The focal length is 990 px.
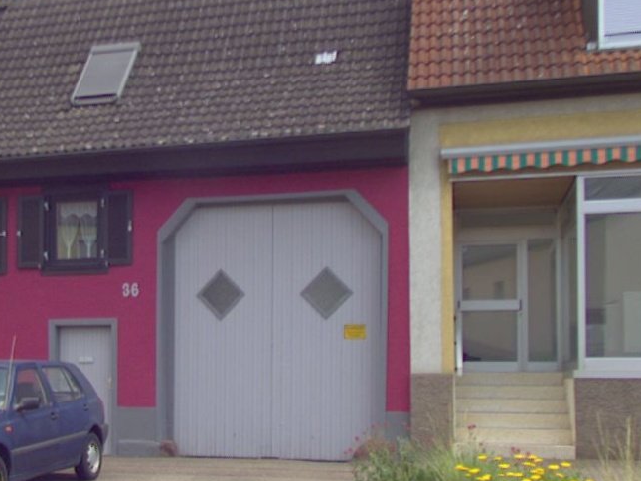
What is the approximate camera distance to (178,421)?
1437 cm

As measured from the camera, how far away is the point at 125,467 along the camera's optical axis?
12.9 m

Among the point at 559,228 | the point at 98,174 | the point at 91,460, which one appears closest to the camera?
the point at 91,460

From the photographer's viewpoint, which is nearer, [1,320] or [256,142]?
[256,142]

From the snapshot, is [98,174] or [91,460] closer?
[91,460]

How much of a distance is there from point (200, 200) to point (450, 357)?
411cm

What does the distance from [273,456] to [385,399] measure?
1772mm

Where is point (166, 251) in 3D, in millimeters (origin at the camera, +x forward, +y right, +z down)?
(14645, -2286, 153)

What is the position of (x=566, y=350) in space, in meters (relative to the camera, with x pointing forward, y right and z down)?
(15.65, 3.54, 1.62)

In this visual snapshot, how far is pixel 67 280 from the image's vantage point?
48.0 ft

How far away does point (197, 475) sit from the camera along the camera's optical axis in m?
12.0

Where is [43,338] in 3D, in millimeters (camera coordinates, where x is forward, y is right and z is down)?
(14574, -4179, 1409)

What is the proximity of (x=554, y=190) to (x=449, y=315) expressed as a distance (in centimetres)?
235

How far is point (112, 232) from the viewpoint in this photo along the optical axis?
1456 cm

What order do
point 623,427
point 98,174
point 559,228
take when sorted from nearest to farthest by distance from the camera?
point 623,427, point 98,174, point 559,228

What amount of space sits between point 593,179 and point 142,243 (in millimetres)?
6115

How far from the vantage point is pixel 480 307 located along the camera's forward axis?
627 inches

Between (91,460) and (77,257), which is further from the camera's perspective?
(77,257)

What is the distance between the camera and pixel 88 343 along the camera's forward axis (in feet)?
47.9

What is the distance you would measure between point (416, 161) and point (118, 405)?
5.36 m

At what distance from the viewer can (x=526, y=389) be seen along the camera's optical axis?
578 inches

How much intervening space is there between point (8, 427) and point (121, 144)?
19.7ft

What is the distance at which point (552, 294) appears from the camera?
58.2ft
